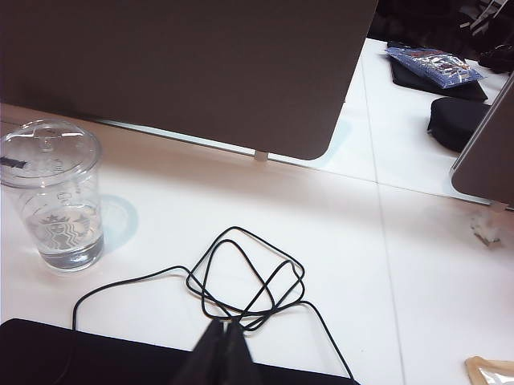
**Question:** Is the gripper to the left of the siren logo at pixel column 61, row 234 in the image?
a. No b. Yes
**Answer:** a

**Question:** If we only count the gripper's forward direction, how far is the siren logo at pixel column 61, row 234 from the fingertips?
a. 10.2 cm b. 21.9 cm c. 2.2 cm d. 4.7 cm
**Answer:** b

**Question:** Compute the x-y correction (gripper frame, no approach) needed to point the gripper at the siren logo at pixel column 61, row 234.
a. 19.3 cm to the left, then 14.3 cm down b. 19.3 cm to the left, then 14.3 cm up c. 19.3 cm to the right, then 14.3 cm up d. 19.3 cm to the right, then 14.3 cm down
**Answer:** a

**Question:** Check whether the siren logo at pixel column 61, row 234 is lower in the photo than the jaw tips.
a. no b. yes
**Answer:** a

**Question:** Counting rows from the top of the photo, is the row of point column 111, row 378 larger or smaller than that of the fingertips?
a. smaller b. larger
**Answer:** b

